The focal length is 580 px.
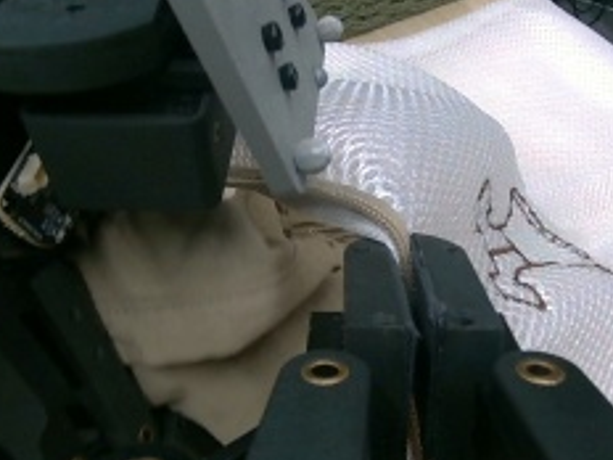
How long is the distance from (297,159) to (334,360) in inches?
1.31

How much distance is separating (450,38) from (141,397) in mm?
339

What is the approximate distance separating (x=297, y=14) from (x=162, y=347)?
8.2 cm

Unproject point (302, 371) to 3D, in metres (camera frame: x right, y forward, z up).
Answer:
(0.000, 0.086, -0.021)

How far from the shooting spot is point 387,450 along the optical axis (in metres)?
0.09

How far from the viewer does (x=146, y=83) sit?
2.87 inches

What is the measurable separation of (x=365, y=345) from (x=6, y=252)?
0.179 feet

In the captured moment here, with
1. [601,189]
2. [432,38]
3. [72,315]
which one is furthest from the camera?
[432,38]

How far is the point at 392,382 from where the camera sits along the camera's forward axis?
0.301 ft

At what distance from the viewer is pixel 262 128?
0.221 feet

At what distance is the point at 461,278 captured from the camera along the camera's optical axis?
0.356ft

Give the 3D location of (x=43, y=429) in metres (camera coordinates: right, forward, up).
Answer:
(-0.050, 0.113, -0.038)

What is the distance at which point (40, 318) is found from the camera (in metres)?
0.11

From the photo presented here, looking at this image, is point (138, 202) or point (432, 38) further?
point (432, 38)

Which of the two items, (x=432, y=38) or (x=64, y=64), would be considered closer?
(x=64, y=64)

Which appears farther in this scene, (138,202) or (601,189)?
(601,189)

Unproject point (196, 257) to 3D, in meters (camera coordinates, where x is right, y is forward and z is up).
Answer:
(-0.024, 0.129, -0.006)

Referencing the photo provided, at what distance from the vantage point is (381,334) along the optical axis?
0.09 m

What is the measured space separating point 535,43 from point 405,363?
14.49 inches

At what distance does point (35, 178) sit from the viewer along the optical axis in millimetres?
83

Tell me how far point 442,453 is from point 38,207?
7.4 cm

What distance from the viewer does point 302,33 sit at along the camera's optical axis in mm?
87

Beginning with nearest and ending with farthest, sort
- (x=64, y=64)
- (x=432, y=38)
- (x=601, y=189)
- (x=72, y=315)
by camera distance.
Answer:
(x=64, y=64), (x=72, y=315), (x=601, y=189), (x=432, y=38)
